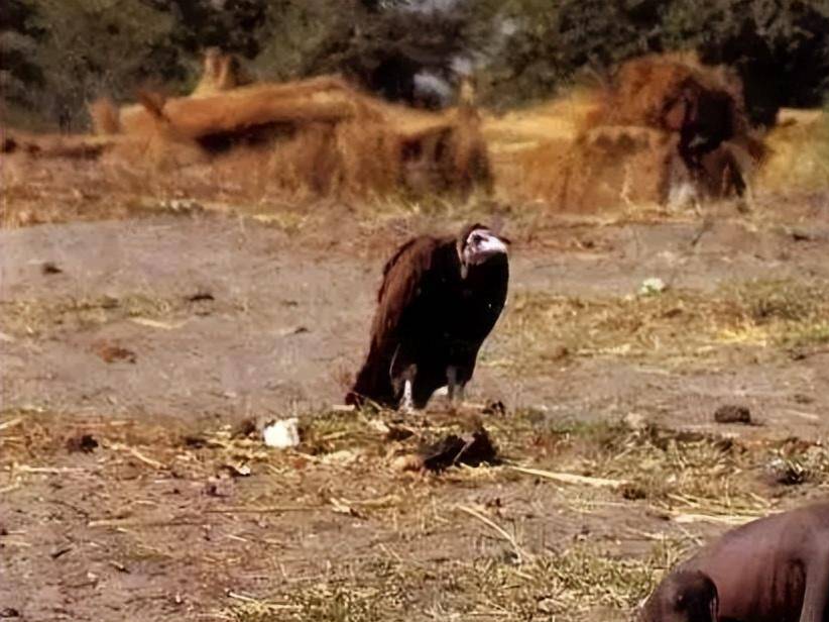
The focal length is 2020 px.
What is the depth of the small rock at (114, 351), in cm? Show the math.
Edges: (97, 354), (136, 354)
Actual span ≈ 21.8 cm
Span in the image = 136 - 97 = 39 px
Distance from the camera = focal length * actual span / span in the image = 2020 * 21.8 / 39 = 1129.1 cm
